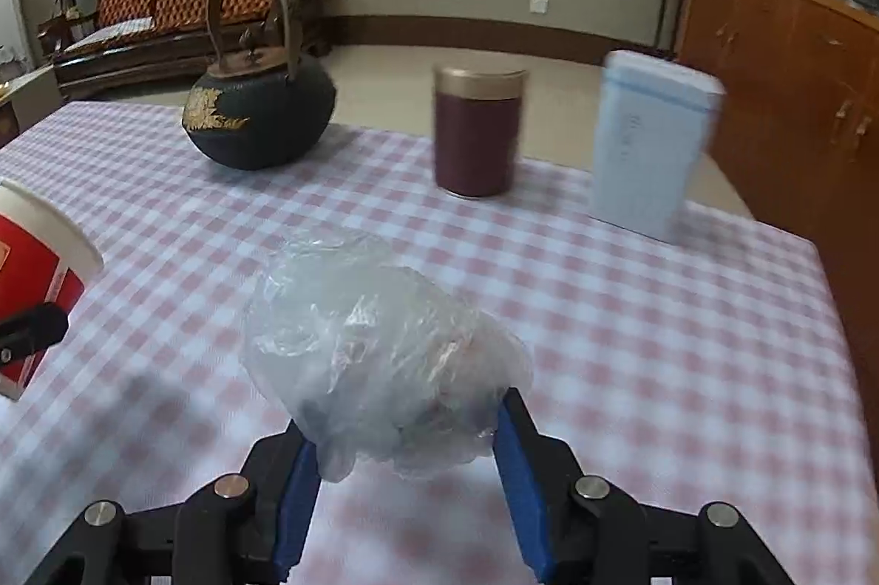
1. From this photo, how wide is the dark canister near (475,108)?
2.5 in
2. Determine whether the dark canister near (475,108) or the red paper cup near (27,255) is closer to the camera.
The red paper cup
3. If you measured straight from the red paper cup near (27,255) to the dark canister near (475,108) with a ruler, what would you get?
11.2 in
